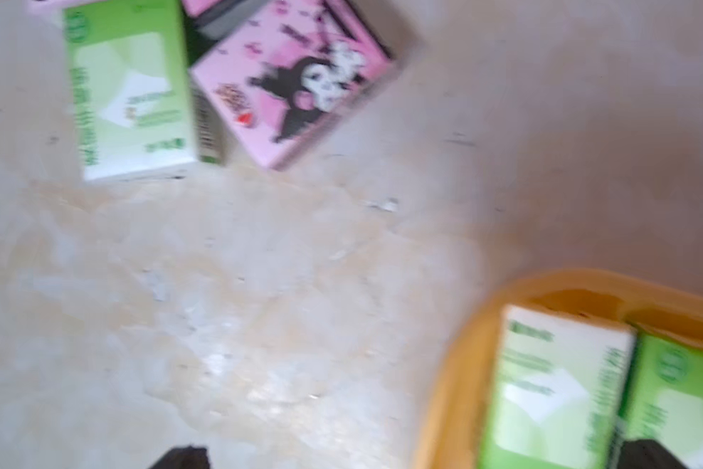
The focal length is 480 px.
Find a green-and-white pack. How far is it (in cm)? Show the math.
Pixel: (562, 363)
Edge pixels: (490, 394), (612, 420)
Apparent size = √((612 − 490)² + (420 − 394)²) = 125 px
True size ≈ 4.7 cm
Distance = focal length × true size ÷ apparent size = 480 × 4.7 ÷ 125 = 18.0 cm
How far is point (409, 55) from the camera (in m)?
0.23
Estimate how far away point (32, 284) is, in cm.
23.4
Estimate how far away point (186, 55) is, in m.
0.21
